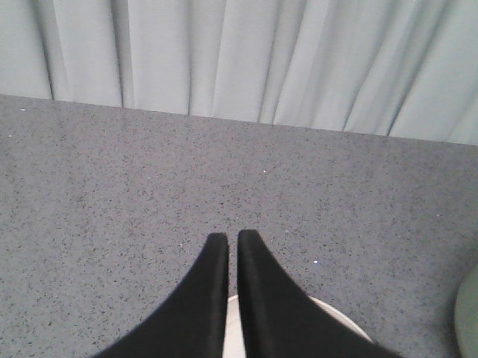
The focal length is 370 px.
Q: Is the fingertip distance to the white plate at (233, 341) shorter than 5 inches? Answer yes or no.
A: no
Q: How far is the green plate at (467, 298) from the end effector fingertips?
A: 34.7 centimetres
